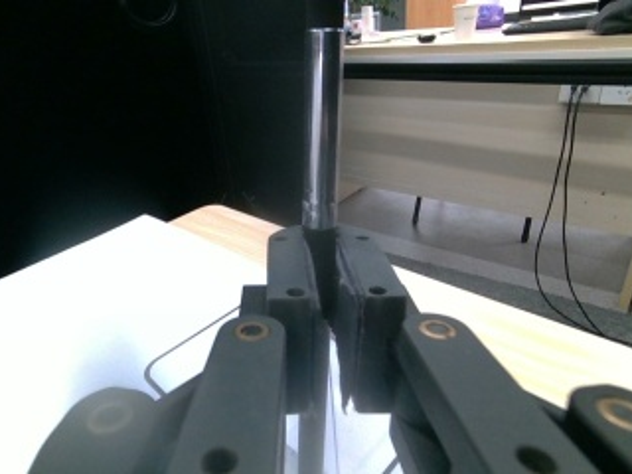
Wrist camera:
Nearer to camera: the pen at (x=322, y=127), or point (x=380, y=107)? the pen at (x=322, y=127)
Please tell me the depth of point (x=619, y=354) as seen from the camera. 305 millimetres
What is the depth value of point (x=28, y=119)? 1011 millimetres
Is the separation between point (x=482, y=273) and the camera under 2000 millimetres? Answer yes or no. yes
